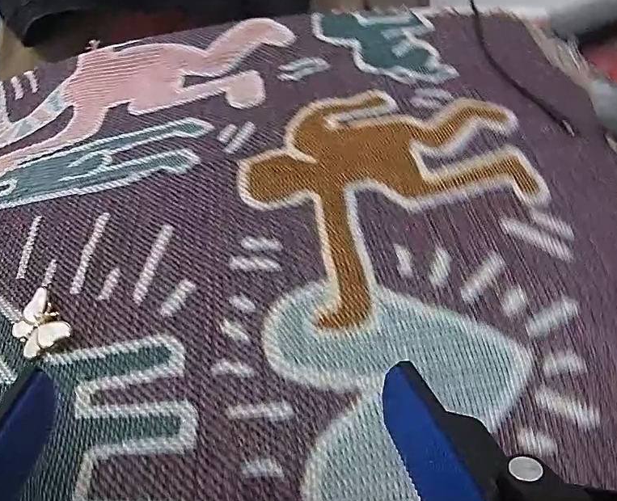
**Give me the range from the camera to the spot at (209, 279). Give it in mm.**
239 millimeters.

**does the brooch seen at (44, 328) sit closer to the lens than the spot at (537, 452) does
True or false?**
False.

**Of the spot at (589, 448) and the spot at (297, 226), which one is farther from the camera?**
The spot at (297, 226).

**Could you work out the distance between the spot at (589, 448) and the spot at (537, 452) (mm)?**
24 millimeters.

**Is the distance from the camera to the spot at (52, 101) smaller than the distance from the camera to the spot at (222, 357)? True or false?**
False.

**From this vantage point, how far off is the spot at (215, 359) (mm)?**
207 millimeters.

